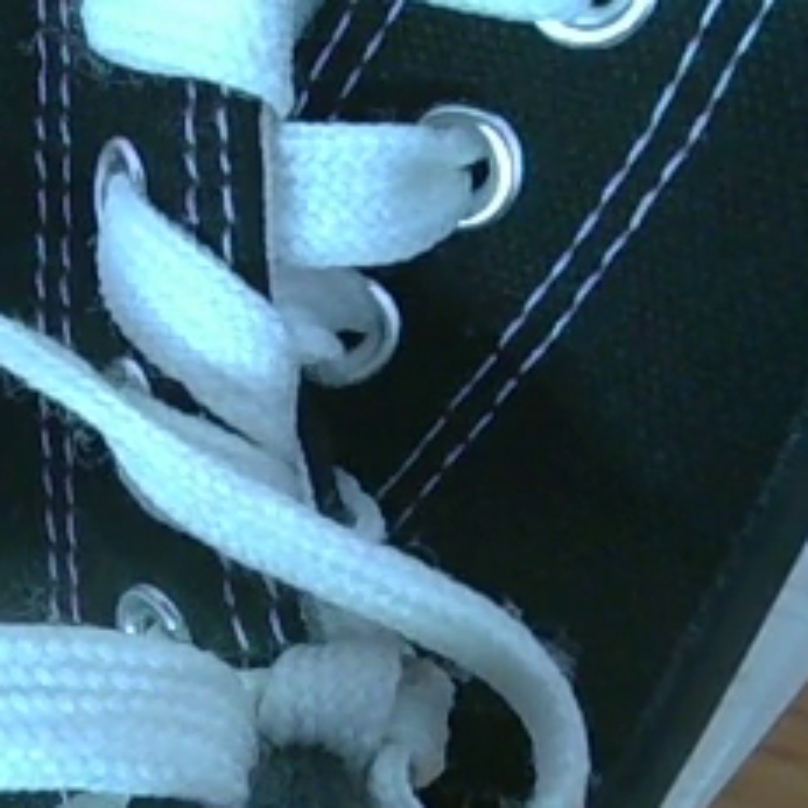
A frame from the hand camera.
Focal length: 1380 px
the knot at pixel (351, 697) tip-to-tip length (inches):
0.5
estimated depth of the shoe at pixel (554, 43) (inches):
3.7
